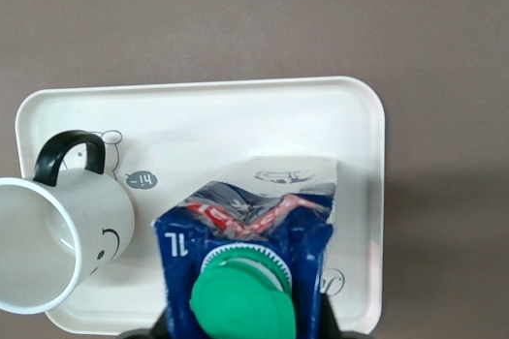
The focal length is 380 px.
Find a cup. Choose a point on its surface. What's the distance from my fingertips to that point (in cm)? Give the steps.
Where the fingertips would meet: at (254, 313), depth ≈ 16.4 cm
Cup: at (45, 232), depth ≈ 30.3 cm
Forward = object depth - fingertip depth = 30.3 - 16.4 = 13.9 cm
Right of the fingertips ≈ -18.0 cm
Down from the fingertips ≈ -1.4 cm
Distance = √(forward² + right² + down²) = √(13.9² + (-18.0)² + (-1.4)²) = 22.8 cm
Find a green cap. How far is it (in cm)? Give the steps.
Pixel: (240, 301)
Edge pixels: (190, 306), (290, 292)
Apparent size = √((290 - 190)² + (306 - 292)²) = 101 px
Real size ≈ 3.1 cm
Distance = focal length × real size / apparent size = 380 × 3.1 / 101 = 11.7 cm
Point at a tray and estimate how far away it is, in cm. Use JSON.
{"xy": [170, 136], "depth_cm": 31.1}
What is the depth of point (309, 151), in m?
0.298
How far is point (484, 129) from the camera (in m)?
0.286
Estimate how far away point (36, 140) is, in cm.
32.5
